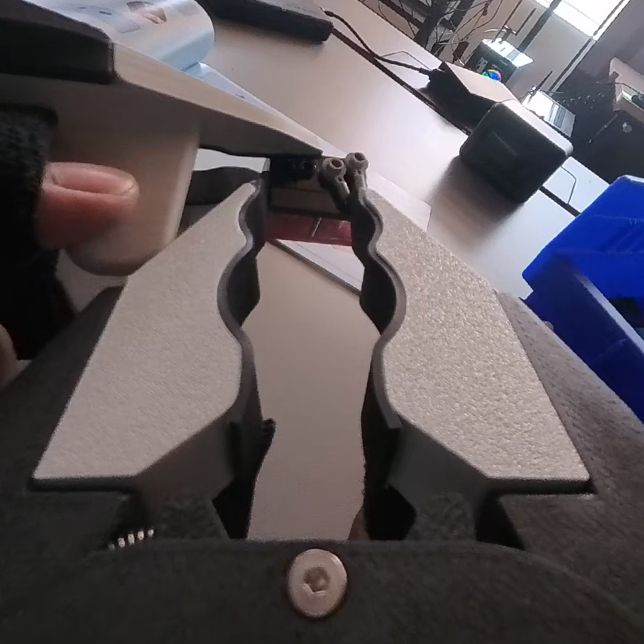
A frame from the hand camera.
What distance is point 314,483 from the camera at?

The camera is 196 millimeters from point 314,483.

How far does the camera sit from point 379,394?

Estimated at 78 millimeters.

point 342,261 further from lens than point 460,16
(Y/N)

N

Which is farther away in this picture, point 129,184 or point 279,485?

The more distant is point 279,485.

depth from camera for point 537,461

Roughly 71 millimeters.

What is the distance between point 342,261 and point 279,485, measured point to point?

About 127 millimeters apart.

